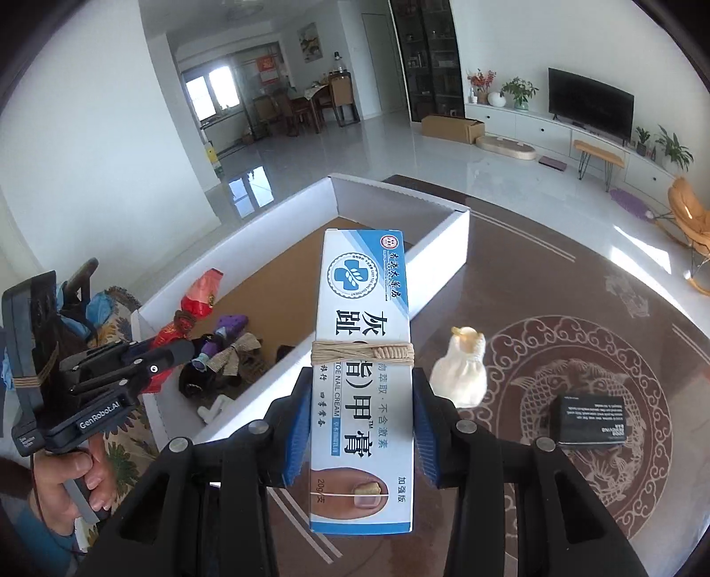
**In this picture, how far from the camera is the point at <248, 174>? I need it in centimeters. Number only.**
269.8

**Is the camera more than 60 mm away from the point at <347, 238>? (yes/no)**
Yes

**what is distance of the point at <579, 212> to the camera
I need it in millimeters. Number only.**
1312

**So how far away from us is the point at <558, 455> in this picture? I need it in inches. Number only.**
2.2

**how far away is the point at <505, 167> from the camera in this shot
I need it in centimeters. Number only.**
181.2

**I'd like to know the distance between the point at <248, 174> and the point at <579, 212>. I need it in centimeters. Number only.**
320.7

